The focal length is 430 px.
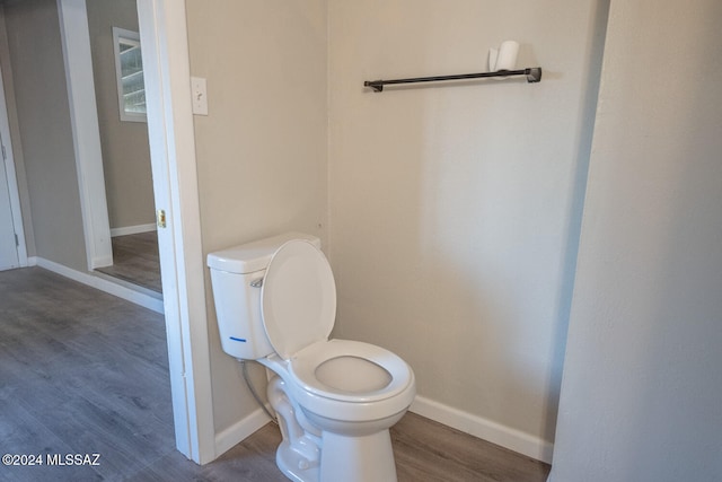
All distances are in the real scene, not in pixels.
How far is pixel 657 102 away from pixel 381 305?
1.27m

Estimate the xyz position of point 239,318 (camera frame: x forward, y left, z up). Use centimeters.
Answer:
(148, 42, -27)

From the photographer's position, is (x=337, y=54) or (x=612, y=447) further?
(x=337, y=54)

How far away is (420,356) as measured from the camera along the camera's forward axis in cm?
190

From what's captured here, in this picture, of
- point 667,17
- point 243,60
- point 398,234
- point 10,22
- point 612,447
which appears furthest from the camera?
point 10,22

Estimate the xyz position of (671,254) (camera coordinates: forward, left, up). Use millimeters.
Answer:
(1106, -796, -35)

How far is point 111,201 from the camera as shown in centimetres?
443

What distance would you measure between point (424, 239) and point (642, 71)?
36.7 inches

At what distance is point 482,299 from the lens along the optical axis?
1693 mm

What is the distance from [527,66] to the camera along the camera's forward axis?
4.81ft

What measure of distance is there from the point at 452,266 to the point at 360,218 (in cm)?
48

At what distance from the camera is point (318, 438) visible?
1555 millimetres

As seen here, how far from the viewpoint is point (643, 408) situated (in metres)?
1.21

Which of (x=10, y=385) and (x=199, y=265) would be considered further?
(x=10, y=385)

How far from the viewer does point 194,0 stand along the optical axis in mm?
1360

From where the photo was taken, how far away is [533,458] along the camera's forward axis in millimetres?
1667

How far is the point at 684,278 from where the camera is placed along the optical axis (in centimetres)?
110

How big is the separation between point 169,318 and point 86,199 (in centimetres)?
238

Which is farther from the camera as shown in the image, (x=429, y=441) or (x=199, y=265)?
(x=429, y=441)

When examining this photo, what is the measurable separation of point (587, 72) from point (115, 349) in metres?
2.65

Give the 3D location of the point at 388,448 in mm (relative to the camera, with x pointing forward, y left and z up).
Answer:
(1439, -92, -692)

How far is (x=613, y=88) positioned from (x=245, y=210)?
125cm

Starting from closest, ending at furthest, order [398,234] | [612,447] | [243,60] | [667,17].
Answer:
[667,17]
[612,447]
[243,60]
[398,234]
